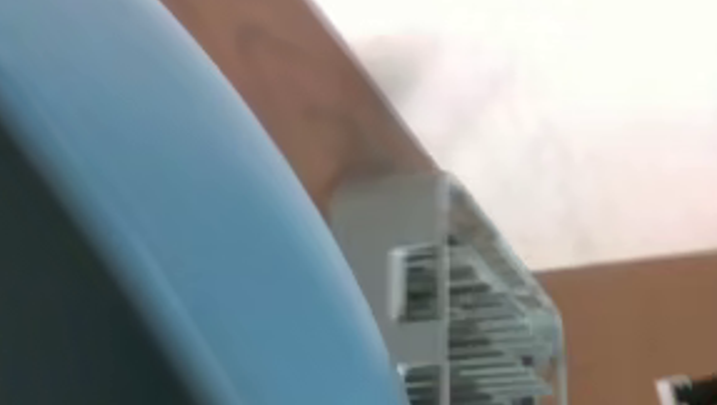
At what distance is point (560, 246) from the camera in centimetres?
116.8

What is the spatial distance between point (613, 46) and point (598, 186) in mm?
278

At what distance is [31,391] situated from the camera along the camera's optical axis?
119 mm

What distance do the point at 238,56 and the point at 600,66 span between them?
372 millimetres

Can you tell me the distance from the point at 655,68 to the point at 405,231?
323 millimetres

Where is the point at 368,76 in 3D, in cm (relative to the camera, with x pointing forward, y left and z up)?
(81.2, -1.2, 12.1)

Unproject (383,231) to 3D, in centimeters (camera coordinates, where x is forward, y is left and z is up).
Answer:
(66.5, -2.2, -2.4)

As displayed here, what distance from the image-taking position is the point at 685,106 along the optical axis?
2.763ft

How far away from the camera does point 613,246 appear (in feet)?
3.82

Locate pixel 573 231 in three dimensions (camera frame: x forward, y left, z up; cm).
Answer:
(111.3, -30.1, -4.0)

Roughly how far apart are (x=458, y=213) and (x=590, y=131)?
0.749 ft

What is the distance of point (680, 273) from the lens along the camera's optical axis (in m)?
1.17

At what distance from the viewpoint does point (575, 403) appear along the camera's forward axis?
1.15m

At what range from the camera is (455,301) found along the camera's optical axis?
0.91 metres

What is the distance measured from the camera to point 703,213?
1.06 metres

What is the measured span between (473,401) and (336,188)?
14.57 inches

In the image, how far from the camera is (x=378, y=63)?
79.8cm

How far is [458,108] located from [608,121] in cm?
16.5
